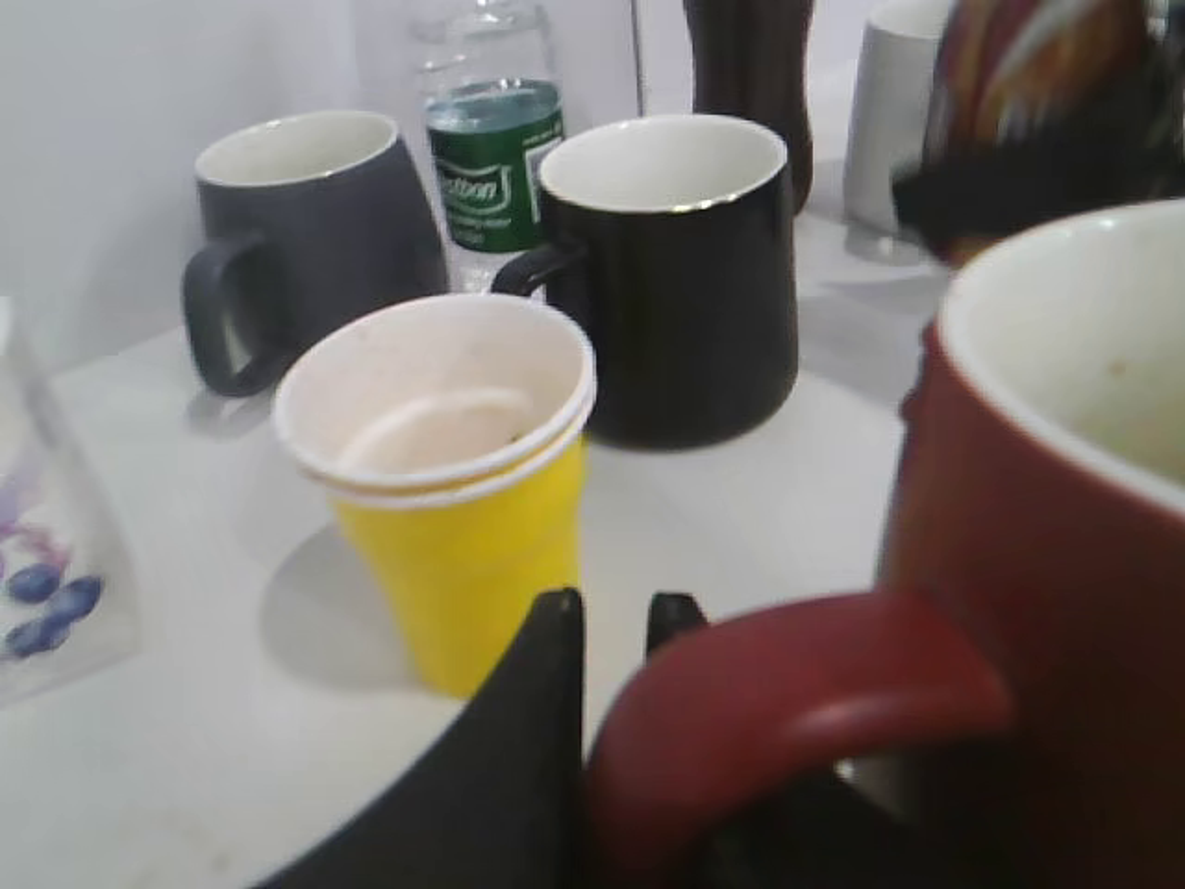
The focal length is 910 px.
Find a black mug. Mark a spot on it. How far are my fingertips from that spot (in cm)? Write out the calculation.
Where the fingertips would meet: at (613, 683), depth ≈ 12.0 cm
Black mug: at (669, 254), depth ≈ 22.4 cm
Ahead = object depth − fingertip depth = 22.4 − 12.0 = 10.4 cm
Right of the fingertips ≈ 1.6 cm
Down from the fingertips ≈ -7.5 cm
Total distance = √(ahead² + right² + down²) = √(10.4² + 1.6² + (-7.5)²) = 12.9 cm
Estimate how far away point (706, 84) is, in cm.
32.7
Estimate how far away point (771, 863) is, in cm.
6.3
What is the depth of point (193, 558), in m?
0.253
